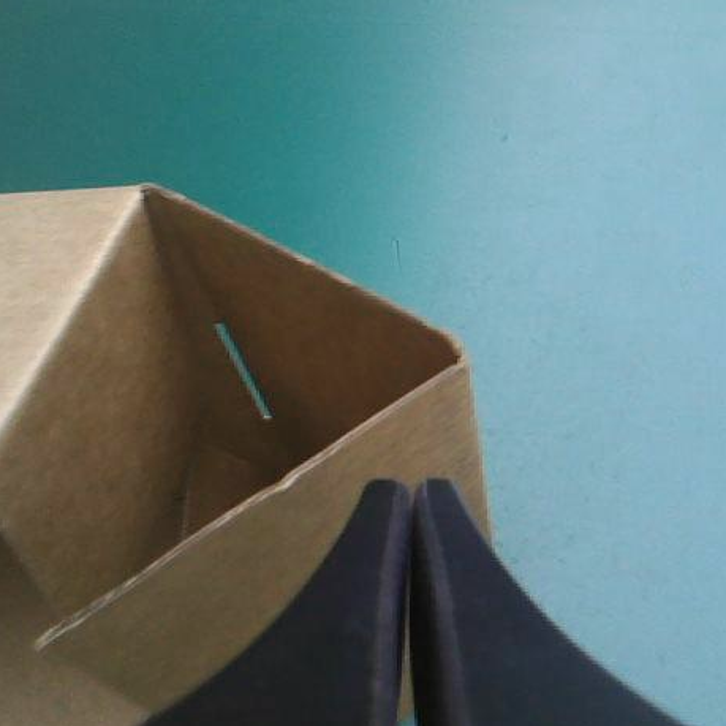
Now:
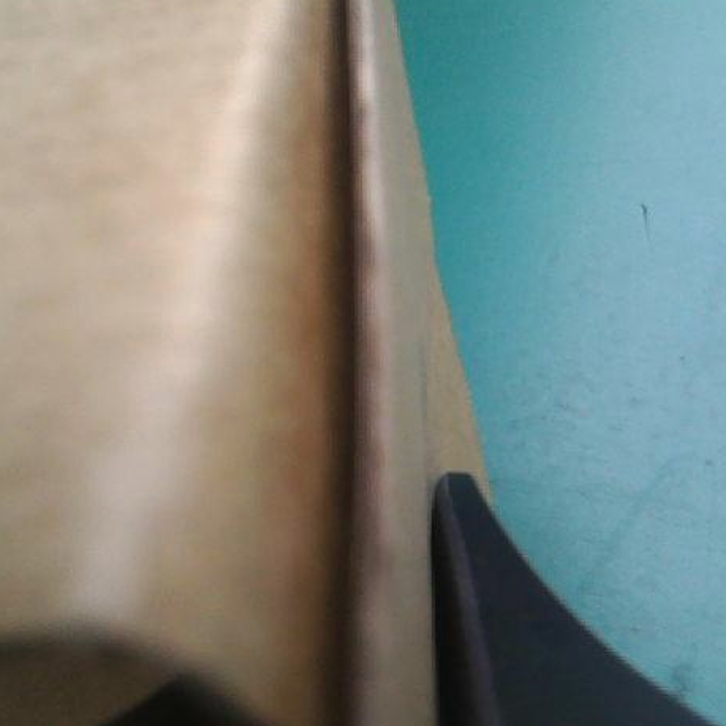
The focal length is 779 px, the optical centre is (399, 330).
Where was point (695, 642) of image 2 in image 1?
hidden
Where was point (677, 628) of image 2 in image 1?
hidden
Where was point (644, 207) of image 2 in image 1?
[396, 241]
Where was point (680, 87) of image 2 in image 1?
[418, 164]
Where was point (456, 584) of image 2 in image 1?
on the gripper
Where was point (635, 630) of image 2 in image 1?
hidden
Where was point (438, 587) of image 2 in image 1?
on the gripper
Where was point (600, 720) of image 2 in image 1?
on the gripper
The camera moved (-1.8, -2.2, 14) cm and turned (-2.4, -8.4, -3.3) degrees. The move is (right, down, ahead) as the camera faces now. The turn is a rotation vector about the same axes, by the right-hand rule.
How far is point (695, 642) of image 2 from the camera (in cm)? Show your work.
Same point in image 1: hidden, so can't triangulate
Estimated depth ~ 19.4 cm
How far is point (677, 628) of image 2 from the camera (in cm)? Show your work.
Same point in image 1: hidden, so can't triangulate
Estimated depth ~ 19.6 cm
